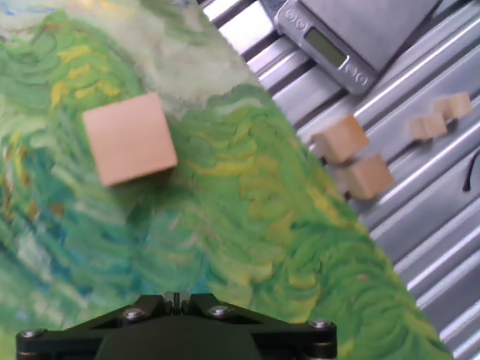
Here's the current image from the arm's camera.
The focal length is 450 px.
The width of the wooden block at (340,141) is 42 millimetres.
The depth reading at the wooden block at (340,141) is 388 millimetres.
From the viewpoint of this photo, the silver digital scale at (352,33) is 398 millimetres away.
